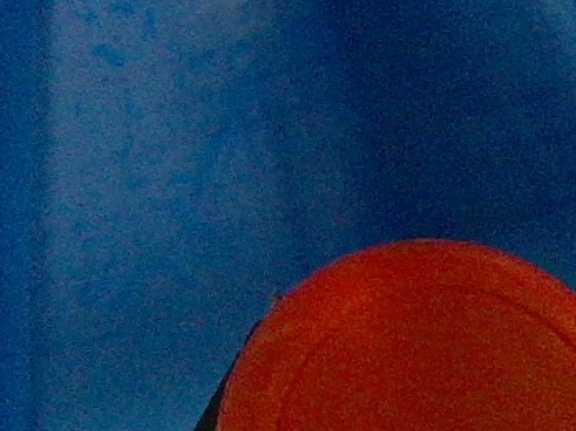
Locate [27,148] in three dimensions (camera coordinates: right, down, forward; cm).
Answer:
(-14.3, -3.7, 37.3)

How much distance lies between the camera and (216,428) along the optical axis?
0.067 metres

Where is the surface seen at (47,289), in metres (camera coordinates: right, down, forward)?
(-0.120, 0.037, 0.340)

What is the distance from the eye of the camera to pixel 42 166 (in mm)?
377

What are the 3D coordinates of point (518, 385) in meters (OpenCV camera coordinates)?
(0.022, 0.016, 0.063)

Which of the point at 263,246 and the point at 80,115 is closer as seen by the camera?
the point at 263,246

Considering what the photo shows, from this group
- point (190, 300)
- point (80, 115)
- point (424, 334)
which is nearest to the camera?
point (424, 334)

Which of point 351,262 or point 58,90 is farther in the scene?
point 58,90

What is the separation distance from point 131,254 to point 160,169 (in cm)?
5.1

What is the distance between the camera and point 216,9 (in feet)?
1.356

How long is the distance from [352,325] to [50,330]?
293mm

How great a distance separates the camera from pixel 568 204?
0.991 ft

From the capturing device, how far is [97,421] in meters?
0.303

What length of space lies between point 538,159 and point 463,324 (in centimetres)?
27.6

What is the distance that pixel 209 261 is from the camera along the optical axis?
1.083ft

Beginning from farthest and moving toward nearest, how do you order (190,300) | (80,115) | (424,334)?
(80,115) → (190,300) → (424,334)

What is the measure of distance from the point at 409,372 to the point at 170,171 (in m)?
0.310

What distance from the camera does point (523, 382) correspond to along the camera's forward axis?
0.063 meters

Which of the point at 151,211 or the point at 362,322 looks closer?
the point at 362,322

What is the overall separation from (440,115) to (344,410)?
11.70 inches

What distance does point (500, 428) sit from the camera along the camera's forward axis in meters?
0.062

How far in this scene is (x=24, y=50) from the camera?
40.0 cm
